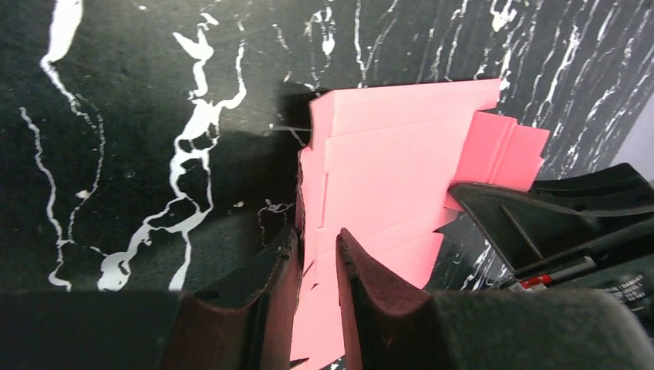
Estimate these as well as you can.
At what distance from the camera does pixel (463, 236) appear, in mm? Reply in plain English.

Pixel (463, 236) has a depth from the camera of 336 mm.

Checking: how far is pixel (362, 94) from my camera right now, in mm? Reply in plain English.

From the lens, pixel (362, 94) is about 166 mm away.

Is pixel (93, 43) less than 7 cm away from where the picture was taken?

Nope

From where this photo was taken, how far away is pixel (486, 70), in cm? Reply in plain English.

Pixel (486, 70) sits 22.6 cm from the camera.

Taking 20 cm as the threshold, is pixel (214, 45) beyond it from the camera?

Nope

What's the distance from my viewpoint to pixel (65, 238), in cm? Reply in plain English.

Pixel (65, 238) lies at roughly 11.8 cm from the camera.

